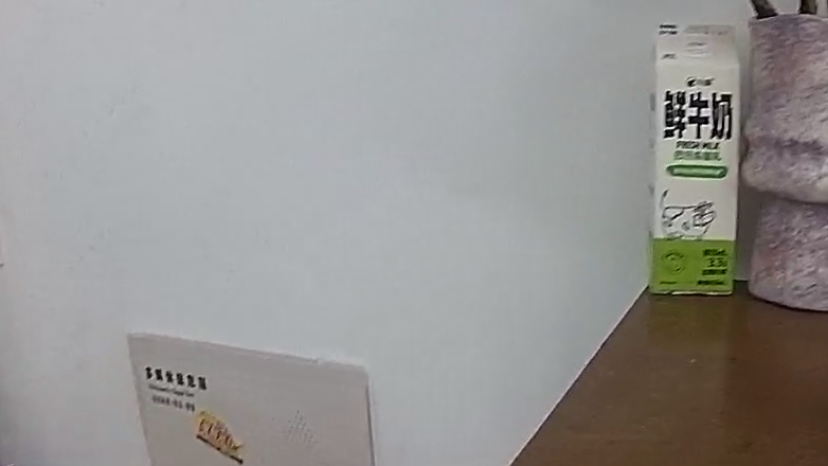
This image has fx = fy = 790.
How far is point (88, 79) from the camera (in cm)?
98.0
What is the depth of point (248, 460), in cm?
106.5
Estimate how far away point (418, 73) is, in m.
0.813
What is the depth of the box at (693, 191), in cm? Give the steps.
Physical span ≈ 23.3 cm
Opposite edges: (692, 292), (697, 25)
Span in pixels = √((697 - 692)² + (292 - 25)²) = 267 px
Depth = focal length · physical span / span in pixels = 790 · 23.3 / 267 = 68.9 cm
